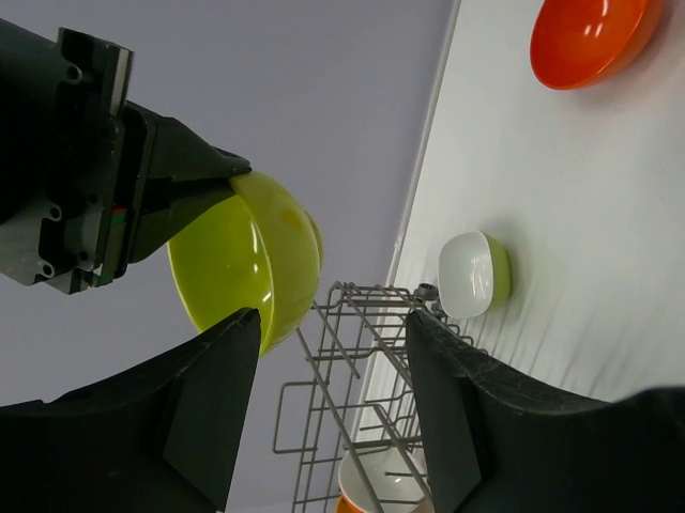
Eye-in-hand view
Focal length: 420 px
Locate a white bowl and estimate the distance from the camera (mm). x=471, y=273, 531 millimeters
